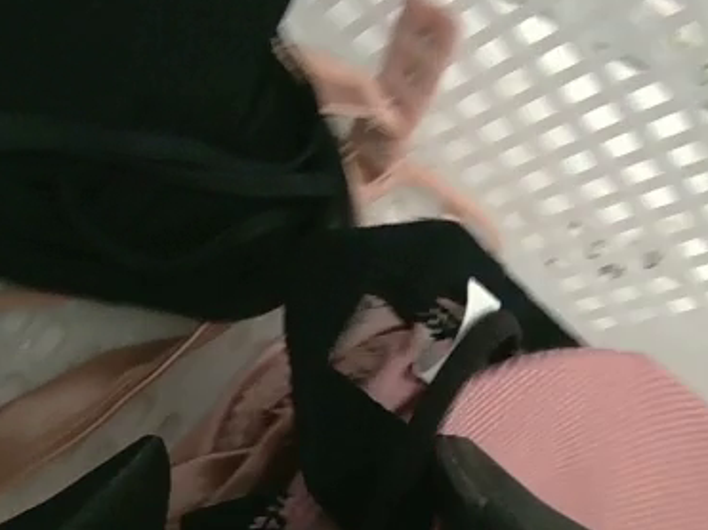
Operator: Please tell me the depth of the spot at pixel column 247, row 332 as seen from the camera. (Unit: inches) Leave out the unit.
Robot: 8.7
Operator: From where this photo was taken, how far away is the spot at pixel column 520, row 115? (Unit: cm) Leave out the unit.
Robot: 23.1
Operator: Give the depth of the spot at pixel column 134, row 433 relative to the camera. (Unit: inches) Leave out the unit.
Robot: 8.0
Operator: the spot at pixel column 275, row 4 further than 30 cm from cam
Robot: no
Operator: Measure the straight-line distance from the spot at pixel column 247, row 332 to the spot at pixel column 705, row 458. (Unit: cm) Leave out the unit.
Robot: 11.6
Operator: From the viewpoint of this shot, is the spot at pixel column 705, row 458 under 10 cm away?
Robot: no
